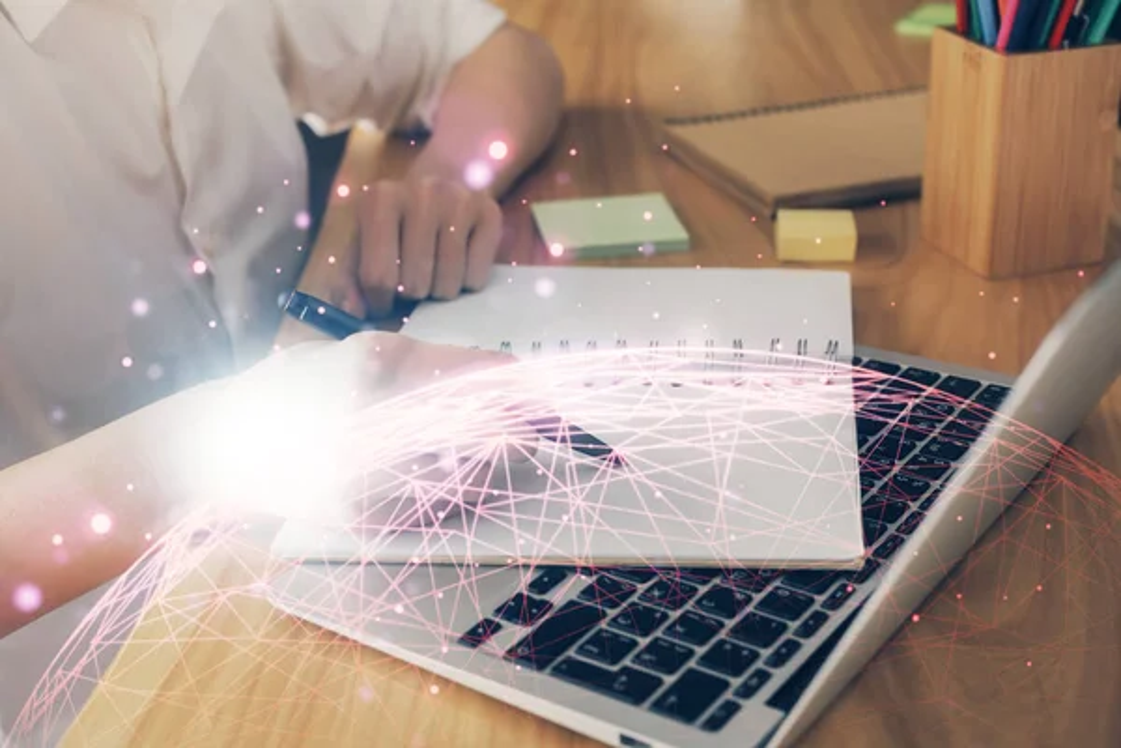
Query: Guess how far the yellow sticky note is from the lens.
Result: roughly 778 millimetres
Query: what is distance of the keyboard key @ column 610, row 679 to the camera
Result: roughly 511 millimetres
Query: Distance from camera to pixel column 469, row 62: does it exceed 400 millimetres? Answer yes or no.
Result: yes
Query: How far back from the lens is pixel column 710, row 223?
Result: roughly 823 millimetres
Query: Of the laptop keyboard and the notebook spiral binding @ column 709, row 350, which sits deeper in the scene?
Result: the notebook spiral binding
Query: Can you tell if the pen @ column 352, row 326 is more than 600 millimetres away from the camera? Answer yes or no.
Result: yes
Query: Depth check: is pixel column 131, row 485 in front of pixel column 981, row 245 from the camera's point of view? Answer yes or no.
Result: yes
